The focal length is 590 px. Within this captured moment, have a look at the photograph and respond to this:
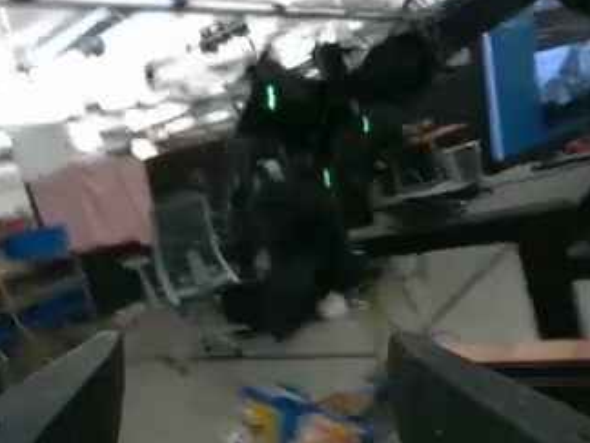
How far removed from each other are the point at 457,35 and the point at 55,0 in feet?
10.805

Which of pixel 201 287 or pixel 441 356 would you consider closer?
pixel 441 356

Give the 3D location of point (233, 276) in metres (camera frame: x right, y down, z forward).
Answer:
(-0.441, 0.388, 4.146)

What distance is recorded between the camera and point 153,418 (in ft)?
10.218

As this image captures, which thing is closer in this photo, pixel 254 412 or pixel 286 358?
pixel 254 412

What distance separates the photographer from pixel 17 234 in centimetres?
446.2

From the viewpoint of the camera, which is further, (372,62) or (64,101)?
(64,101)

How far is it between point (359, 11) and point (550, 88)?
3.863 meters

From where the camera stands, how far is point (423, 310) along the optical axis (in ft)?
11.850

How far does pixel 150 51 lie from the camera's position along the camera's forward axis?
5.062 m

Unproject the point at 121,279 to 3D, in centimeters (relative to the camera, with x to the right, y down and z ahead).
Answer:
(-155.1, 51.8, 507.7)

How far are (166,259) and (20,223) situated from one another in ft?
5.120

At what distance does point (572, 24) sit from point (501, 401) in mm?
1166

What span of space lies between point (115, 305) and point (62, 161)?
134.0 cm

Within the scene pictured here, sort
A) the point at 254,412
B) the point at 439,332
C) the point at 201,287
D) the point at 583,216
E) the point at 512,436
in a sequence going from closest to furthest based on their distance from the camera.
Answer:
the point at 512,436
the point at 254,412
the point at 583,216
the point at 439,332
the point at 201,287

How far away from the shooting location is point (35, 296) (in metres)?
4.489

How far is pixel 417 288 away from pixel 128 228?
249.1cm

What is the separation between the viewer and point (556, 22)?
3.469 feet

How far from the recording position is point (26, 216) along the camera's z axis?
452.4 centimetres

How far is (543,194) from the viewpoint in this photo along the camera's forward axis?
1.148 metres

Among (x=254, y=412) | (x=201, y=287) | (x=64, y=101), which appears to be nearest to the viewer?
(x=254, y=412)

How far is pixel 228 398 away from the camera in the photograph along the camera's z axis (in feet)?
10.313

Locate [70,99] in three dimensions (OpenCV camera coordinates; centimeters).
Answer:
(-188.4, -102.5, 477.1)
